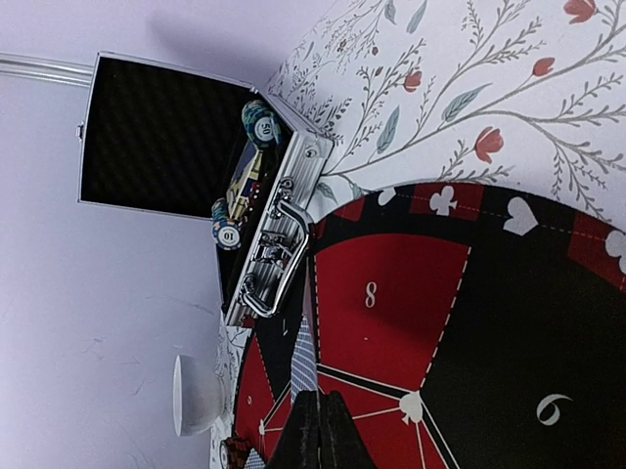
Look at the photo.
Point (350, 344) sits 7 in from the camera.
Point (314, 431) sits 3 in from the camera.
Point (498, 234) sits 4 in from the camera.
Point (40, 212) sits 17 in from the camera.
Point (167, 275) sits 20 in from the camera.
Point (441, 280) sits 5 in from the camera.
